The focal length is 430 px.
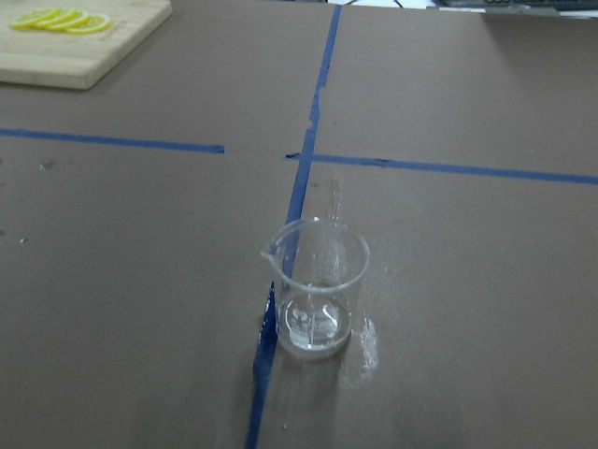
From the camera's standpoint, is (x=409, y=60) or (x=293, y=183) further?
(x=409, y=60)

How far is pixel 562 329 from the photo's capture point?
0.252 meters

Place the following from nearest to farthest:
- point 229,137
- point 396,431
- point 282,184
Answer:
point 396,431 < point 282,184 < point 229,137

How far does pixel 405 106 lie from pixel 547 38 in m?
0.286

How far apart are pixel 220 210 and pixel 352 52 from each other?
0.311 metres

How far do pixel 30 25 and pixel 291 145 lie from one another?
38.4cm

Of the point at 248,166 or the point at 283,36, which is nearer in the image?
the point at 248,166

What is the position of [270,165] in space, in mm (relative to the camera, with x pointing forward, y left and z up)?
(361, 25, 48)

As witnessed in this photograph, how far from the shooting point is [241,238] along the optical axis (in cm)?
30.1

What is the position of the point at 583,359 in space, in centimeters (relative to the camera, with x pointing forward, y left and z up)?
(23.8, -15.7, -7.6)

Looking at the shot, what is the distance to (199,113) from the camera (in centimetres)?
41.9

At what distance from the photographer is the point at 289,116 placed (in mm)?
419

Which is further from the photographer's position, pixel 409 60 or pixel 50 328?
pixel 409 60

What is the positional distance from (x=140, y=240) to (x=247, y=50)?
1.066 ft

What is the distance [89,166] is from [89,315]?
0.153 metres

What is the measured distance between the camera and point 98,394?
220 mm

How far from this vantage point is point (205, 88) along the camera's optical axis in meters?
0.457

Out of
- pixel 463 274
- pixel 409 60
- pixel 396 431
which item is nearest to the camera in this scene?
pixel 396 431

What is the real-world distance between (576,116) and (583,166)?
87 millimetres

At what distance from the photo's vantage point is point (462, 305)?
0.864 feet

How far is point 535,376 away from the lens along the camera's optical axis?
0.231 meters

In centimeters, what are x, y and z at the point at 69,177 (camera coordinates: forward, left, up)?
(34.6, 18.5, 3.7)

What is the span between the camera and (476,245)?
11.79 inches
